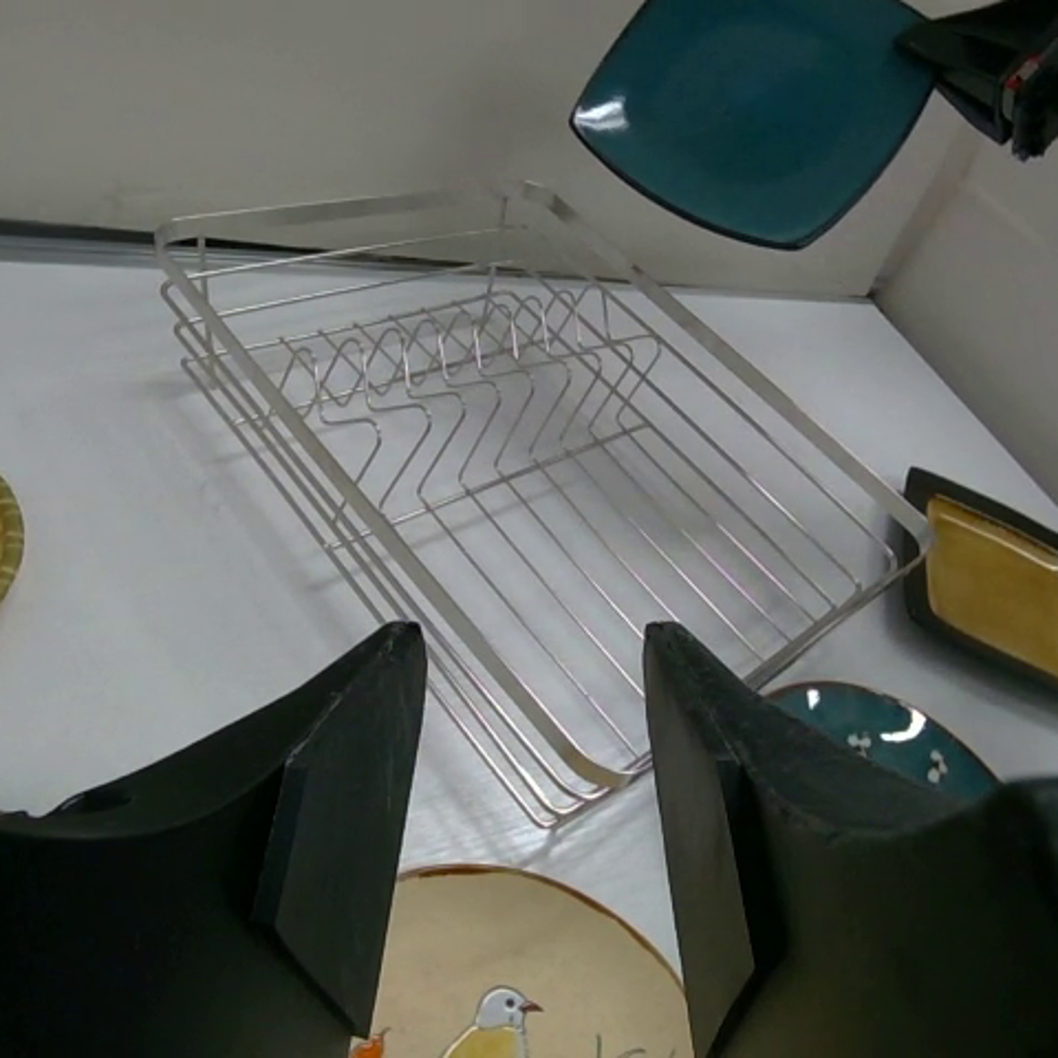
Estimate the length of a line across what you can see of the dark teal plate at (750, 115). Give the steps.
Physical size ≈ 19.8 cm
Opposite edges: (571, 124), (913, 124)
Apparent size = 913 - 571 = 342 px
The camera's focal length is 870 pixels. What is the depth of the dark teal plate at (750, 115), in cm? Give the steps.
Distance = focal length · physical size / apparent size = 870 · 19.8 / 342 = 50.4 cm
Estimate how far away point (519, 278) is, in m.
0.770
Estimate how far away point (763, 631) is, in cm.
57.4
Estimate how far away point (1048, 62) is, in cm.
43.9
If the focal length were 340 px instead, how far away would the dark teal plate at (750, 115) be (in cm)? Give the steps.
Distance = focal length · physical size / apparent size = 340 · 19.8 / 342 = 19.7 cm
